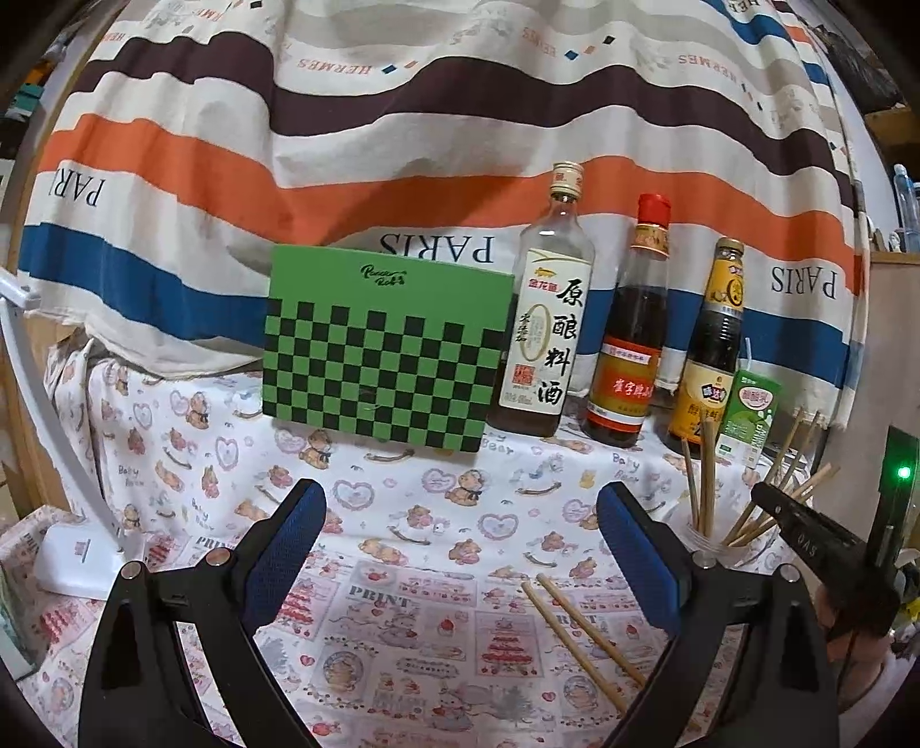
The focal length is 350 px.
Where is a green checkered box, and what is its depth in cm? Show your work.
Position in the image: (384, 352)
Endpoints: (366, 437), (396, 255)
Span in the image = √((396 - 366)² + (437 - 255)²) = 184 px
True span ≈ 13.0 cm
Distance = focal length × true span / span in the image = 350 × 13.0 / 184 = 24.7 cm
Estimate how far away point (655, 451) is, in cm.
31.6
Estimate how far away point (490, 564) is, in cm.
30.9
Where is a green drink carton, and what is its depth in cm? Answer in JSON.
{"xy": [751, 418], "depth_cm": 30.6}
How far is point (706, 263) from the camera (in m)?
0.293
